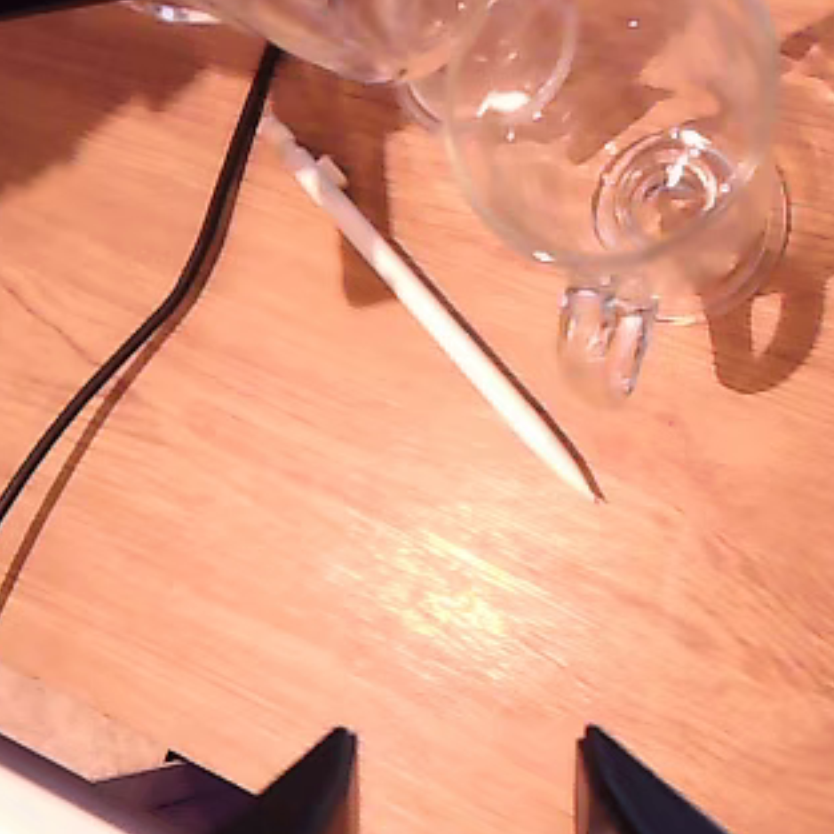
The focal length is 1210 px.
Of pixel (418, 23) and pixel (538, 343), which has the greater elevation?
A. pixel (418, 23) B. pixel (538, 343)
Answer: A
